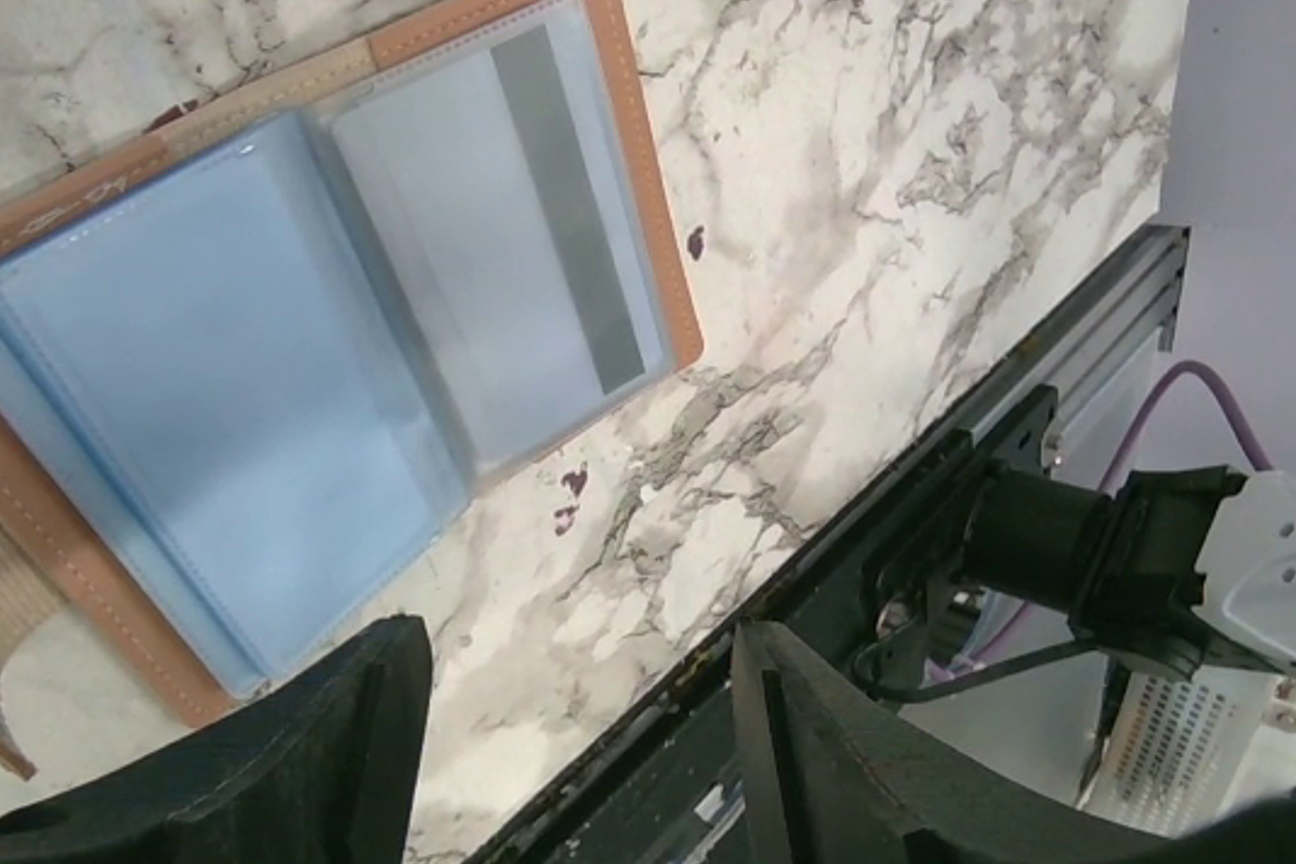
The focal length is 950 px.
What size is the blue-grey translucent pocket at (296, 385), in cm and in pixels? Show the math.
Physical size ≈ 13.4 cm
Edge pixels: (76, 504), (633, 206)
Size in pixels = √((633 − 76)² + (504 − 206)²) = 632 px
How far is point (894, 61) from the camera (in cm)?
33.2
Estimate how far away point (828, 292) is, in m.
0.34
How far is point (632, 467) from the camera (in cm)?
28.9
